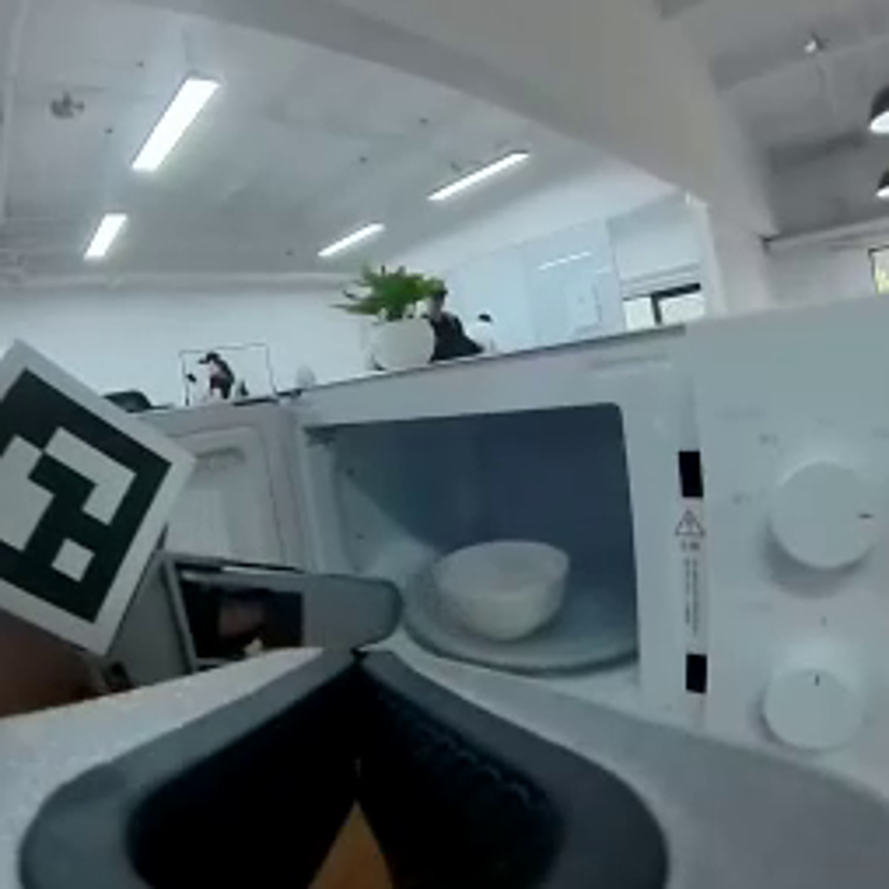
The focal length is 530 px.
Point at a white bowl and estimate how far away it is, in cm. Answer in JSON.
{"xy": [502, 586], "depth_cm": 37.7}
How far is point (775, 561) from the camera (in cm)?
17.0
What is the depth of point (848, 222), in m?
4.138
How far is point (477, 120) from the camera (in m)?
4.298
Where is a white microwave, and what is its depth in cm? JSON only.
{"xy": [817, 530], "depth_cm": 14.6}
